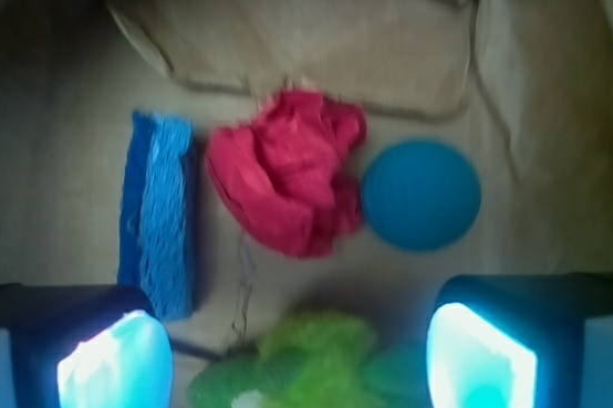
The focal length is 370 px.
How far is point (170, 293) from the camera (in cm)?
11.2
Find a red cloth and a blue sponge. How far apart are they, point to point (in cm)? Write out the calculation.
Red cloth: pixel (273, 167), depth ≈ 11.0 cm
Blue sponge: pixel (160, 169), depth ≈ 11.3 cm
Offset across the image ≈ 3.5 cm
Depth offset = 11.3 − 11.0 = 0.3 cm
Distance = √(offset across the image² + depth offset²) = √(3.5² + 0.3²) = 3.5 cm
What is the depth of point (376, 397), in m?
0.09
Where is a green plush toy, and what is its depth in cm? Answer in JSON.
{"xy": [313, 385], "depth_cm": 9.3}
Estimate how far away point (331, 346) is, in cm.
9.6
